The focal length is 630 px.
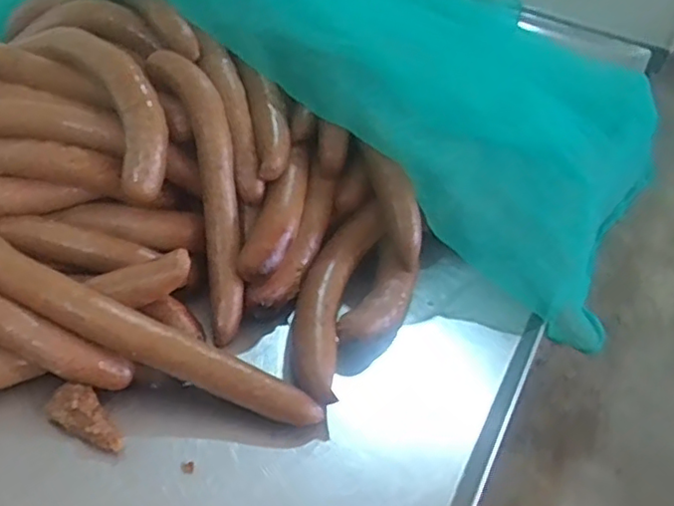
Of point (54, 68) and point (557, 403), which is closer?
point (54, 68)

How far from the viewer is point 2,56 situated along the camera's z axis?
0.652 metres

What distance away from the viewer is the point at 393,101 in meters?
0.661

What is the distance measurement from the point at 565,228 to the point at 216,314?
0.432 meters

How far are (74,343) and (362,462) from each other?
0.833ft

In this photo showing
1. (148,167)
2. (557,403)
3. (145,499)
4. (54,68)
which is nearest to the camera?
(145,499)

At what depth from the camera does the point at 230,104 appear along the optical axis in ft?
2.057

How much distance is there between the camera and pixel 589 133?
0.925m

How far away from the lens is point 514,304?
663mm

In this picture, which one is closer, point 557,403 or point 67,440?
point 67,440

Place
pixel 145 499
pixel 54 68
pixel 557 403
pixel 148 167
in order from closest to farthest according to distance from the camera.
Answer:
pixel 145 499, pixel 148 167, pixel 54 68, pixel 557 403

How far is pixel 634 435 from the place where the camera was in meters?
1.781

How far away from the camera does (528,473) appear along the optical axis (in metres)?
1.544

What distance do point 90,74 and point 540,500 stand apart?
4.520ft

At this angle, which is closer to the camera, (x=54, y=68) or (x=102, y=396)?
(x=102, y=396)

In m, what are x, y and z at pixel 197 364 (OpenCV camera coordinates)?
(-0.114, 0.091, 0.513)

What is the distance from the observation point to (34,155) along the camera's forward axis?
0.591 metres

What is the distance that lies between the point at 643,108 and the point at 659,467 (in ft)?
3.689

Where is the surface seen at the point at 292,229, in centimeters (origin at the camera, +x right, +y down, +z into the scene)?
(-4.3, -2.2, 60.0)

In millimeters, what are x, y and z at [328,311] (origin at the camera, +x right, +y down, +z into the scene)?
(-8, 54, 583)

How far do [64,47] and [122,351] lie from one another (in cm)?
33.2

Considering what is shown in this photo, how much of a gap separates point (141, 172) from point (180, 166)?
4.6 centimetres

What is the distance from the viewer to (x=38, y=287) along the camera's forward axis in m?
0.501
